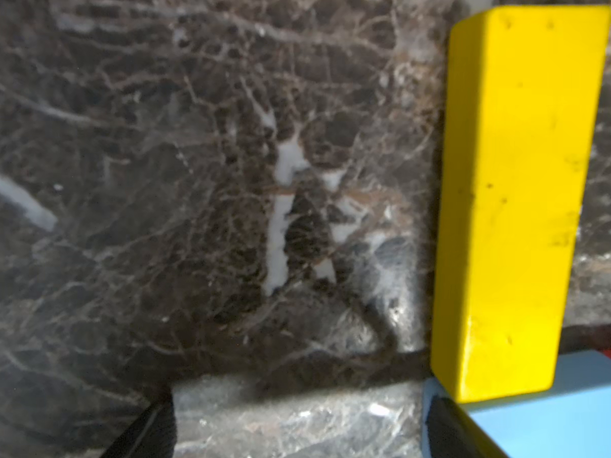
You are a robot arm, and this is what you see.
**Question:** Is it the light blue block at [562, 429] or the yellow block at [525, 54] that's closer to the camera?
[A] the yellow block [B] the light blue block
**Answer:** [A]

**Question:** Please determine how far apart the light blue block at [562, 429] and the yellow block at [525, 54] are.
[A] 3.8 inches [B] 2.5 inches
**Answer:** [A]

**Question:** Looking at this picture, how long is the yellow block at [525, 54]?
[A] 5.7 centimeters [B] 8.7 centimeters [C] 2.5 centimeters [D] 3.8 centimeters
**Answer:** [B]

